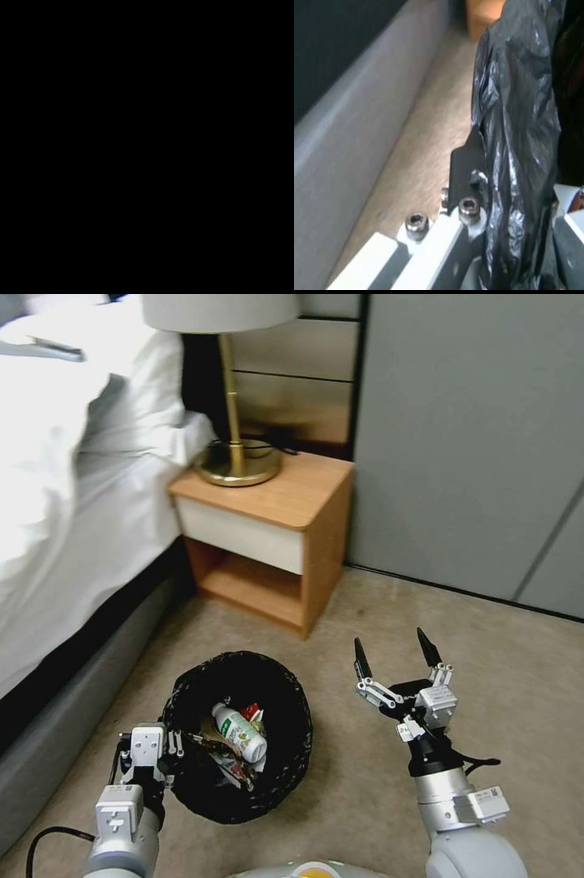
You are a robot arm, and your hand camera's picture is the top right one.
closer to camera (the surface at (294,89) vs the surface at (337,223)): The surface at (294,89)
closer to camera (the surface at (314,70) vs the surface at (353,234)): The surface at (314,70)
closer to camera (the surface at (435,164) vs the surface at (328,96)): The surface at (328,96)
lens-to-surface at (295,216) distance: 13.7 inches
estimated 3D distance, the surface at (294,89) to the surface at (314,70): 1.3 inches
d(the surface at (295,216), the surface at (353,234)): 5.0 inches
